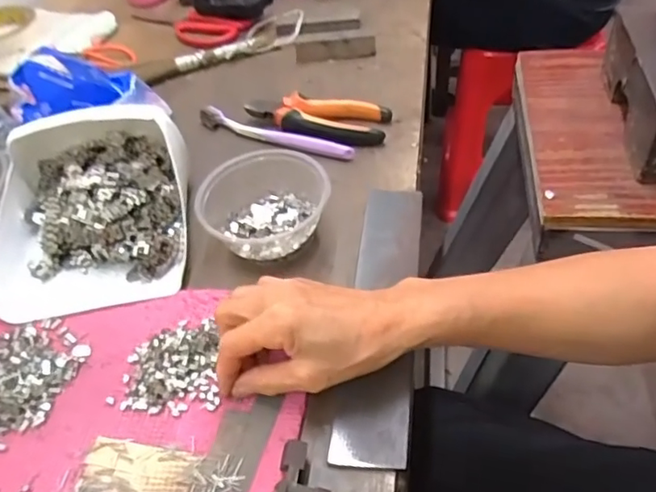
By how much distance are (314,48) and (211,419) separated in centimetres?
46.2

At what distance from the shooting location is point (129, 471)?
14.09 inches

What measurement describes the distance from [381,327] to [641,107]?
1.201 feet

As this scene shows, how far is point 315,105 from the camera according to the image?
582 millimetres

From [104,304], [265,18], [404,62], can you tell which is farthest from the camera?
[265,18]

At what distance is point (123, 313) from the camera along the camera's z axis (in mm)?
443

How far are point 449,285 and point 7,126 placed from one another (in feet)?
1.623

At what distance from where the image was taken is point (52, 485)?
35.8cm

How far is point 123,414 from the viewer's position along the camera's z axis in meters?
0.383

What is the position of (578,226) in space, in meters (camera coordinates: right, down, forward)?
(0.238, -0.019, 0.520)

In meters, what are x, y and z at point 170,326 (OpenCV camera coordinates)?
(-0.118, 0.061, 0.429)

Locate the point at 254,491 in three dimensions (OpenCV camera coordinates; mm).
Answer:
(-44, 147, 338)

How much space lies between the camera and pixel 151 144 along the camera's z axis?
52.4cm

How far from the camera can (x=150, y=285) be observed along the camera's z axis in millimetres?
455

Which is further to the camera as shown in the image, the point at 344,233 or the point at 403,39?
the point at 403,39

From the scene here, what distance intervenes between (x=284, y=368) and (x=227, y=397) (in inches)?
2.08

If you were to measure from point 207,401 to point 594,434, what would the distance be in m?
0.868

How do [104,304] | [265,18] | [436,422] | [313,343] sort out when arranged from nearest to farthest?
[313,343] → [104,304] → [436,422] → [265,18]

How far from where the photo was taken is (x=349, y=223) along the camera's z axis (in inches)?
19.50

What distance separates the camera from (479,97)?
125.7 cm

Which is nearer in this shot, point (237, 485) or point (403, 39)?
point (237, 485)

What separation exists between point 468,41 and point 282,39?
53.1 cm

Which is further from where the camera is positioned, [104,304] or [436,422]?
[436,422]
